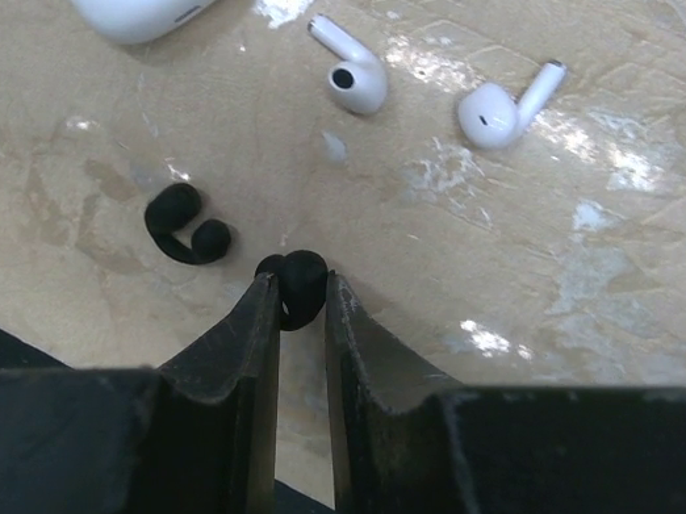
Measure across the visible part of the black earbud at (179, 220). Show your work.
Actual size ≈ 2.6 cm
Edges: (157, 195), (213, 261)
Apparent size = √((213 - 157)² + (261 - 195)²) = 87 px
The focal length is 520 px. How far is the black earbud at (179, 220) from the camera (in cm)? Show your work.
Distance from the camera = focal length × actual size / apparent size = 520 × 2.6 / 87 = 15.5 cm
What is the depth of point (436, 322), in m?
0.159
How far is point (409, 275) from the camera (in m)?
0.158
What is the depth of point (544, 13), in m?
0.142
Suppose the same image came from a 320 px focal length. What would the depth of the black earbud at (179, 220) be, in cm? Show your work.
Distance from the camera = focal length × actual size / apparent size = 320 × 2.6 / 87 = 9.6 cm
